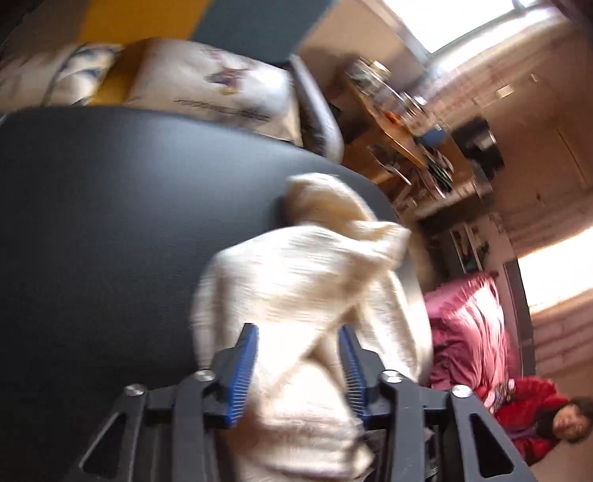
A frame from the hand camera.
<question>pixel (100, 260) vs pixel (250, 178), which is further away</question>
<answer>pixel (250, 178)</answer>
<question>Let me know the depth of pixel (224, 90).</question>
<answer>about 52.7cm</answer>
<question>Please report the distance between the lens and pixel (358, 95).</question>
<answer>about 94.0cm</answer>
